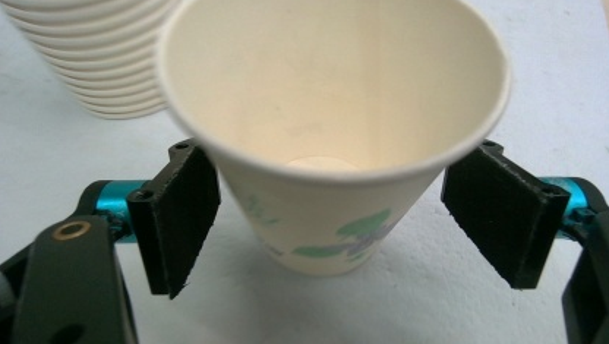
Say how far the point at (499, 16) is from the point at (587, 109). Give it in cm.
9.2

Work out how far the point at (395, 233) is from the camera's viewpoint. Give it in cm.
12.7

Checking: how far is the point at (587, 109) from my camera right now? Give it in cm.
16.7

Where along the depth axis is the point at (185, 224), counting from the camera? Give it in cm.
7.7

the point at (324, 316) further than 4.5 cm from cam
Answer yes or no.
Yes.

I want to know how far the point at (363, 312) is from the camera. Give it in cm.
11.1

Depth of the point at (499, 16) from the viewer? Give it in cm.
21.9

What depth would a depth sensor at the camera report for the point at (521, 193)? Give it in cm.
7.1

